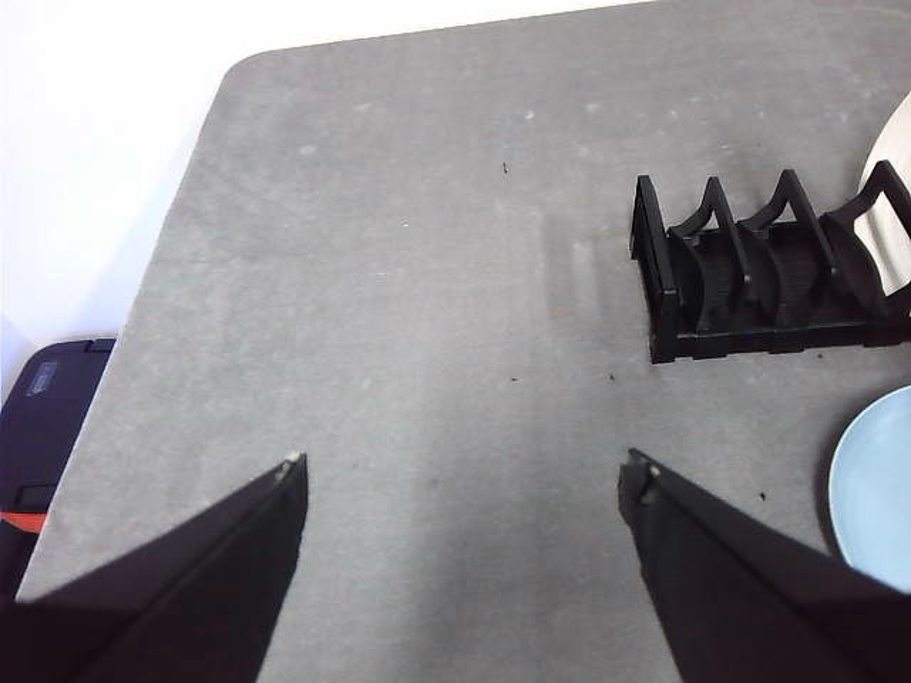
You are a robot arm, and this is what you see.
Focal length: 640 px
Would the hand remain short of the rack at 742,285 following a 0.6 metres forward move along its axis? Nope
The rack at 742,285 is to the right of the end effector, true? Yep
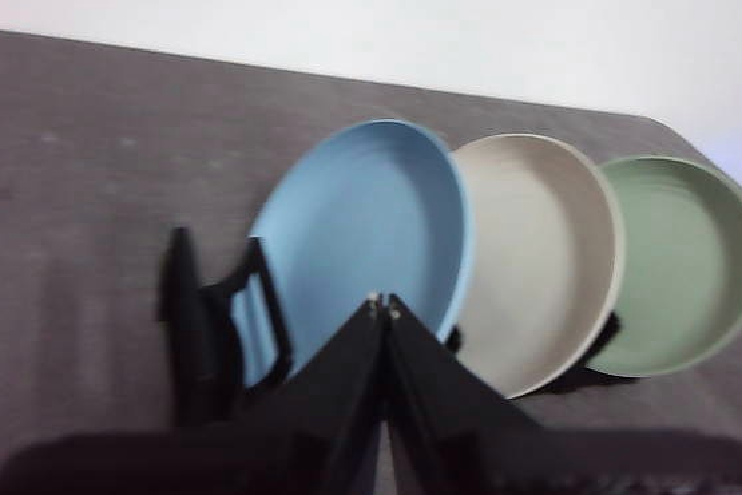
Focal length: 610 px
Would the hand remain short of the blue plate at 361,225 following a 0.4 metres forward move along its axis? Nope
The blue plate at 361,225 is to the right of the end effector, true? Nope
